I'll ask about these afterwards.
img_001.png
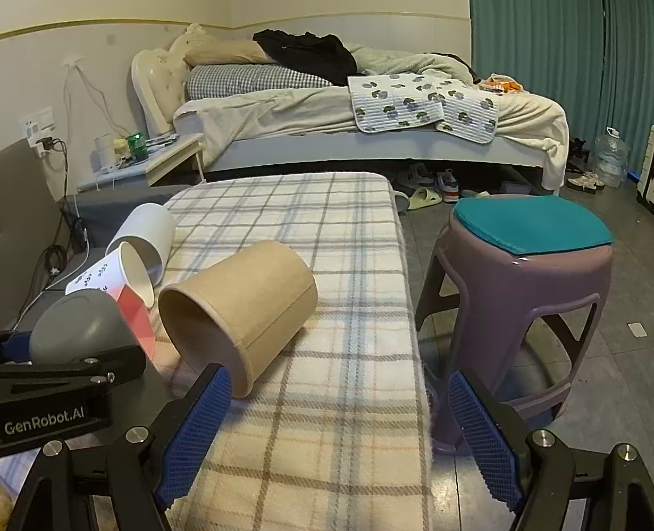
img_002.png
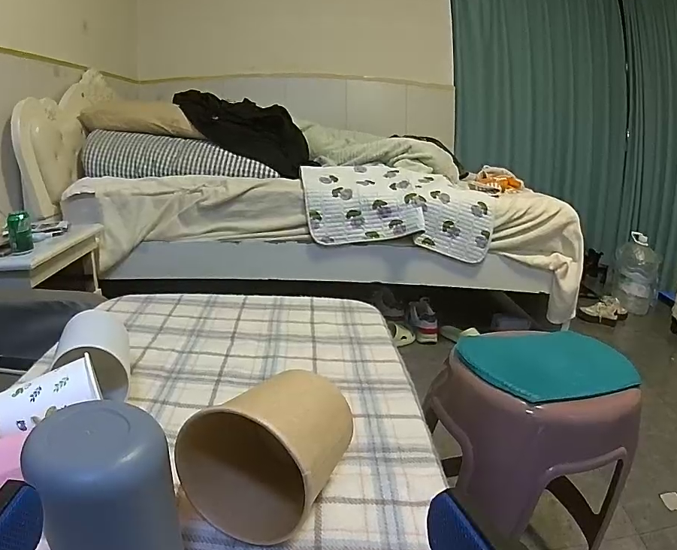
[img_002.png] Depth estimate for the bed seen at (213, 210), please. 150.4 centimetres
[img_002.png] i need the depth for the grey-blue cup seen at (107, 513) 14.6 centimetres
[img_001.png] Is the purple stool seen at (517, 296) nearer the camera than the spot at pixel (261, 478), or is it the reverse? the spot at pixel (261, 478)
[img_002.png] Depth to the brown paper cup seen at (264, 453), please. 29.7 centimetres
